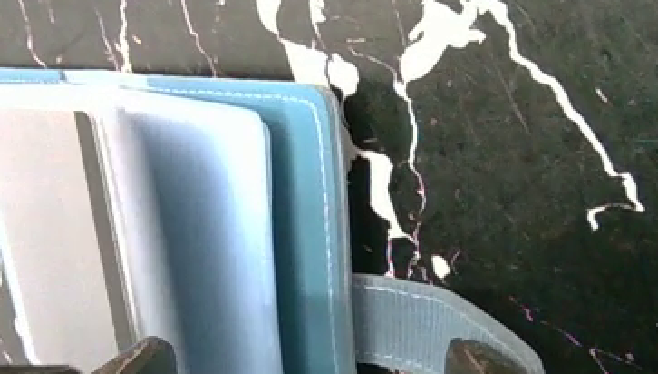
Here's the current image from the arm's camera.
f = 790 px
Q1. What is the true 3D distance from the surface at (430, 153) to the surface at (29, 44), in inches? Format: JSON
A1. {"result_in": 5.4}

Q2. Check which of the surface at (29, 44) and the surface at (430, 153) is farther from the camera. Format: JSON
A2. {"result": "surface at (29, 44)"}

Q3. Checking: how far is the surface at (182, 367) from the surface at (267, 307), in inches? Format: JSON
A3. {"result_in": 1.9}

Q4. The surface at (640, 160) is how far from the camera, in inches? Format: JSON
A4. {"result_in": 5.0}

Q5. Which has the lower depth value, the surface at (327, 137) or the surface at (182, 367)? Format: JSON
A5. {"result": "surface at (327, 137)"}

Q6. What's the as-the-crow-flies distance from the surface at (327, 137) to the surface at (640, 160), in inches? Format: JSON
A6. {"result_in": 2.3}

